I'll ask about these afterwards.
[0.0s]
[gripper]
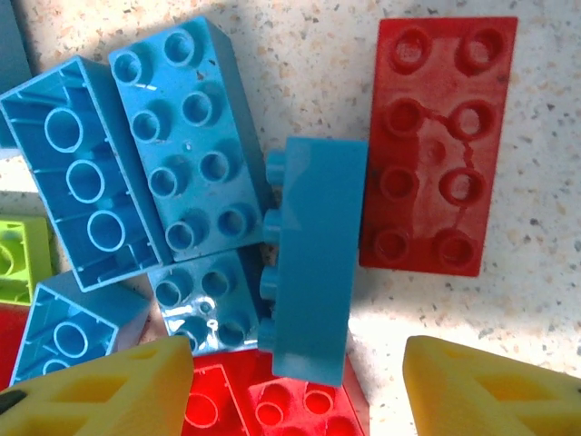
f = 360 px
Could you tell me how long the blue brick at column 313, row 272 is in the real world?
close to 6.3 centimetres
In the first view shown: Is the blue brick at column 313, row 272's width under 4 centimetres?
Yep.
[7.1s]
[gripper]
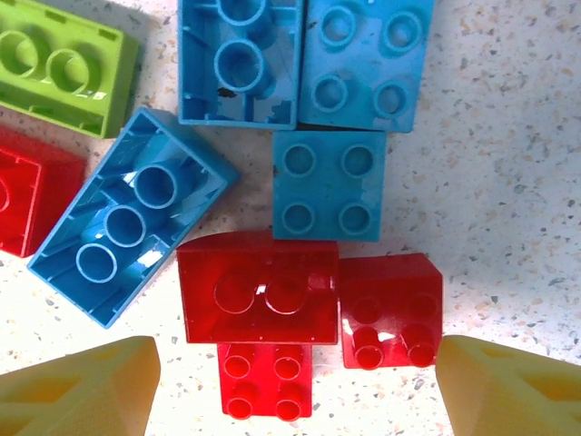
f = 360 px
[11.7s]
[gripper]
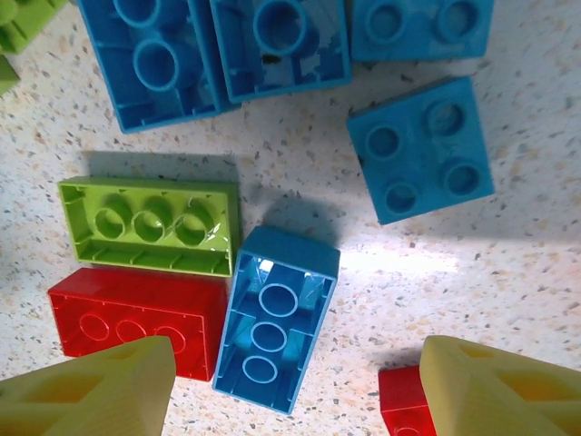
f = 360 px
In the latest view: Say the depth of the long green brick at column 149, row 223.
Somewhere near 13.0 centimetres.
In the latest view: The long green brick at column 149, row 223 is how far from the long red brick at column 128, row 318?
~3.8 centimetres
